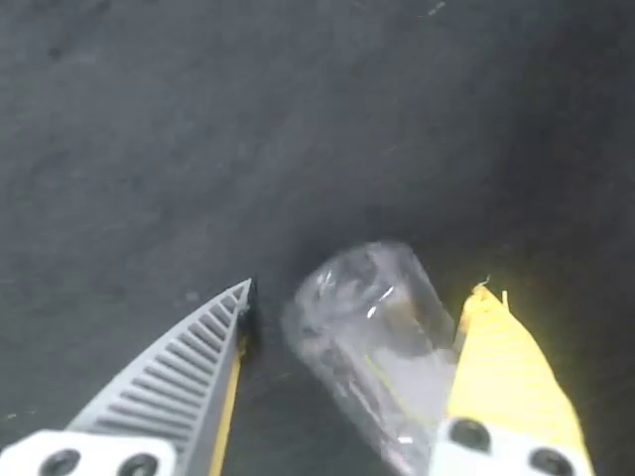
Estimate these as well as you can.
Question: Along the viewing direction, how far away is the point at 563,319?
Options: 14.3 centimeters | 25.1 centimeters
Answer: 14.3 centimeters

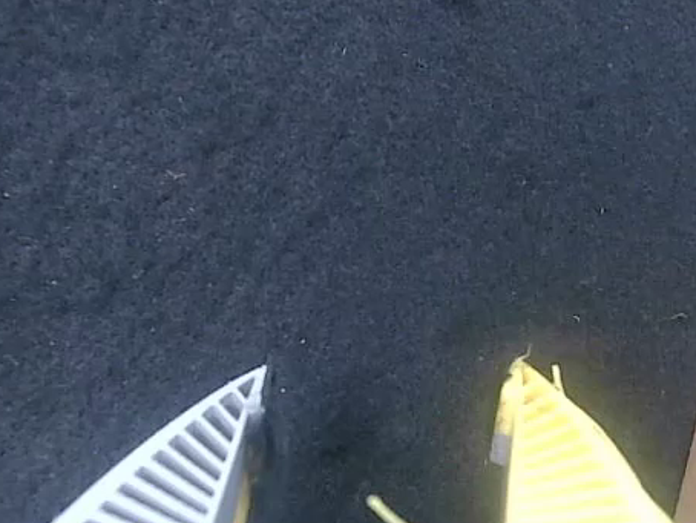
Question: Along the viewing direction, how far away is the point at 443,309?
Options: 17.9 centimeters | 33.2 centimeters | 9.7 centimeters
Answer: 17.9 centimeters

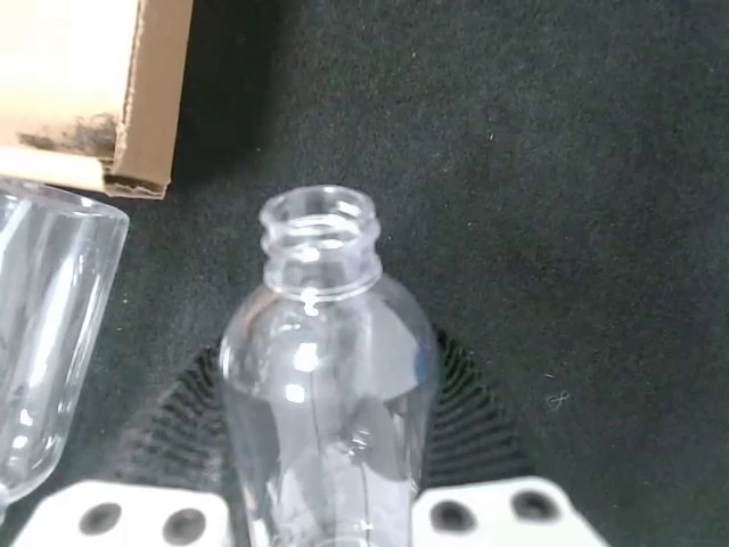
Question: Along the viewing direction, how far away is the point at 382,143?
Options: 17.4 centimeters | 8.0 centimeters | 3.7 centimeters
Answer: 17.4 centimeters

